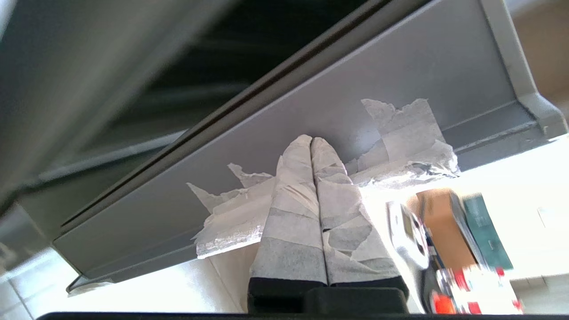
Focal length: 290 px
Q1. Depth to the spot at pixel column 226, row 286, please. Use feet. Leave out the unit.
A1. 4.4

Q2. From where this photo was taken, how far away is the spot at pixel column 240, row 279, in feet? Leave out the unit.
A2. 4.6

Q3. How far does the camera sit from the spot at pixel column 240, row 285, in feet? Leave out the unit.
A3. 4.6

